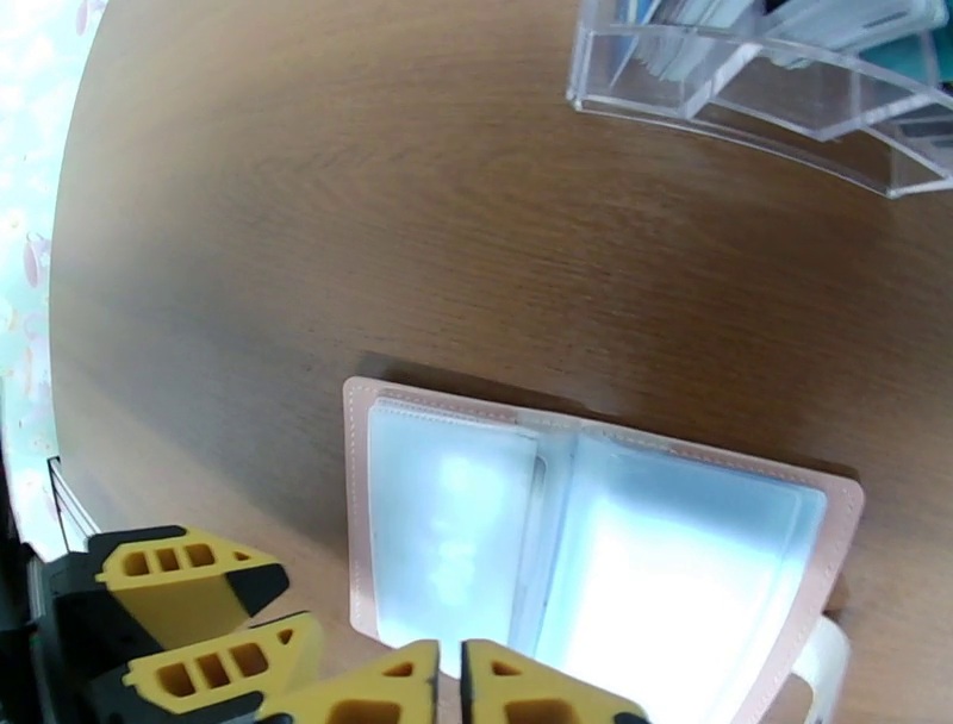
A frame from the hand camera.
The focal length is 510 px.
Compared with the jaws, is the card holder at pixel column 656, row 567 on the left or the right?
right

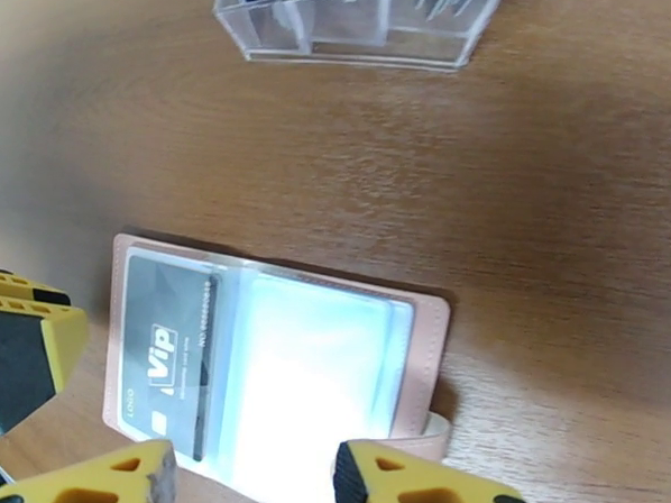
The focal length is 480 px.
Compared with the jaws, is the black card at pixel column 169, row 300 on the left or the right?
left

